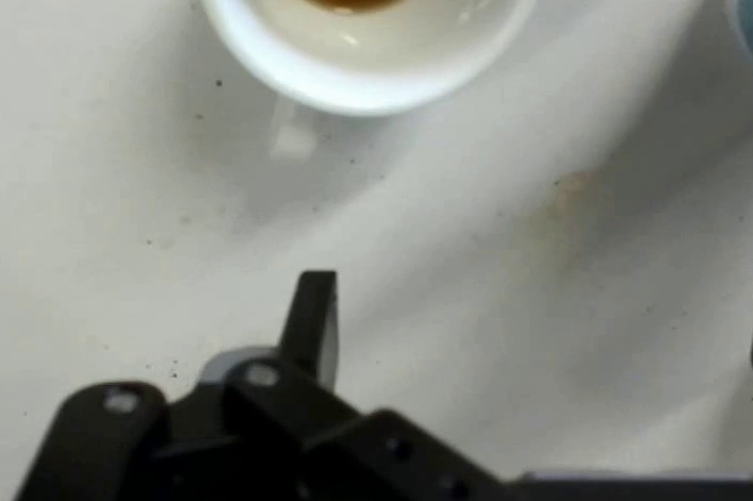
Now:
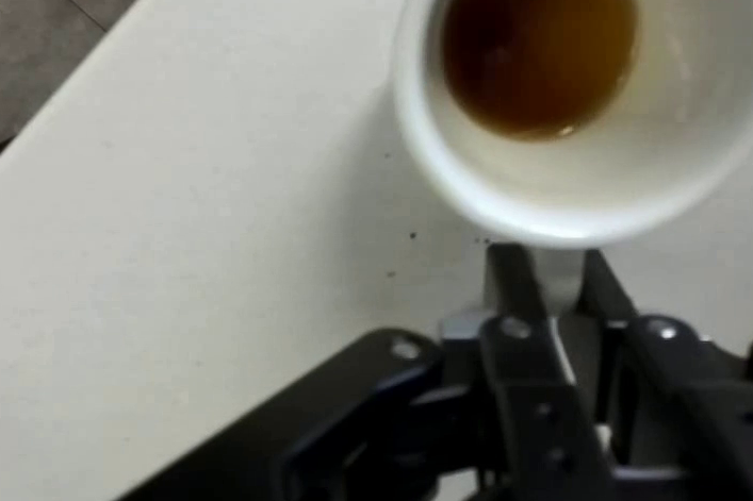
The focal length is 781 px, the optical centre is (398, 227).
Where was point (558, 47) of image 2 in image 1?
out of view
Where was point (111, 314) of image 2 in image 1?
out of view
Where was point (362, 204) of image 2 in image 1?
[171, 51]
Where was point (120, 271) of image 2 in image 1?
out of view
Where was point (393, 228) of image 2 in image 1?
[202, 75]
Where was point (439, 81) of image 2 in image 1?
out of view
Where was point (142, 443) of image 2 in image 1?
out of view
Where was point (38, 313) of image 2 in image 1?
out of view
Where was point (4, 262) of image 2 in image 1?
out of view
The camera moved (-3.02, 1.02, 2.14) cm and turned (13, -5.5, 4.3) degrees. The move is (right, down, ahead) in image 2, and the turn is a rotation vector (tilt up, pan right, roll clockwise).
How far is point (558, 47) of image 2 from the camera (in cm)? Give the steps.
Same point in image 1: out of view, so can't triangulate
Depth ≈ 16.8 cm
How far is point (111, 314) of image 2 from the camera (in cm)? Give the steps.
Same point in image 1: out of view, so can't triangulate
Depth ≈ 18.3 cm
